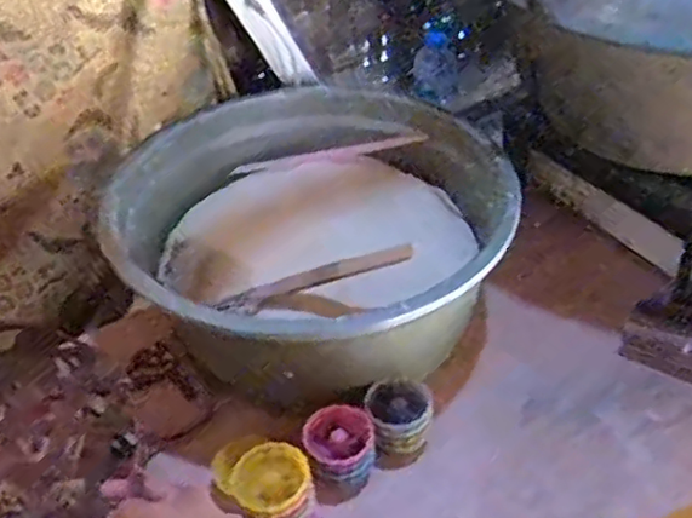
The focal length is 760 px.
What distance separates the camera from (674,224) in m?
0.837

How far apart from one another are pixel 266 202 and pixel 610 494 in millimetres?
527

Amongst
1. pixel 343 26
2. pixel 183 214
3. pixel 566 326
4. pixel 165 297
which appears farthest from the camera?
pixel 343 26

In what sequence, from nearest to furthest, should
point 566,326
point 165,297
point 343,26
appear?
point 165,297 → point 566,326 → point 343,26

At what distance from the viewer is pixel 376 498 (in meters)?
0.702

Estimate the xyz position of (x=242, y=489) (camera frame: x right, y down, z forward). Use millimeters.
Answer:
(-86, 192, 639)

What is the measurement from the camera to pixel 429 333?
82.8cm

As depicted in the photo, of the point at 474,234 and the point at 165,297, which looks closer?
the point at 165,297

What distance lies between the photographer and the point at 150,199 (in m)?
0.874

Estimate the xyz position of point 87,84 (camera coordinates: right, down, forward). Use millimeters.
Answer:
(-272, -185, 818)

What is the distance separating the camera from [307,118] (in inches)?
37.97

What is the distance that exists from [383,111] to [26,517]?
0.584 meters

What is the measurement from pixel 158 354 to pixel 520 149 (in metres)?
0.498

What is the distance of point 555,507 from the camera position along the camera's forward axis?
698 millimetres

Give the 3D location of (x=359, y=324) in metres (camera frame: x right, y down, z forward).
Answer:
(0.012, 0.057, 0.659)

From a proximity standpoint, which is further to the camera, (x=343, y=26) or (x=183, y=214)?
(x=343, y=26)

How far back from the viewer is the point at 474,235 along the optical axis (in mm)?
837

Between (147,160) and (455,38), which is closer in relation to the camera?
(147,160)

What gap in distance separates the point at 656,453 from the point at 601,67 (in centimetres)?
37.4

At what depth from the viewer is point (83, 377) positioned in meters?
0.767

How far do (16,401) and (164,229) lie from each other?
0.248 metres

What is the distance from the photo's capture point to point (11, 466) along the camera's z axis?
0.649m

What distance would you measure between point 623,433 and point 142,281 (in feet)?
1.586
